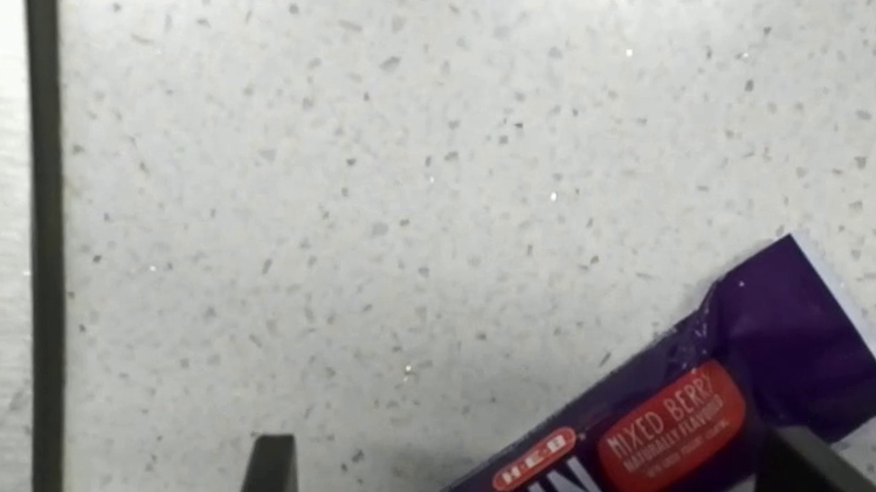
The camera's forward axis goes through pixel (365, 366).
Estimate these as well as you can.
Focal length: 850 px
### Output the position of the red label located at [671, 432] relative to the camera: x, y, z in centimetres, axes x right, y down, z forward.
(6.8, 1.5, 19.0)

### Identify the purple bar and give its position relative to the camera as x, y, z in centimetres, using the axes x right, y down, z forward.
(8.9, -0.1, 18.9)

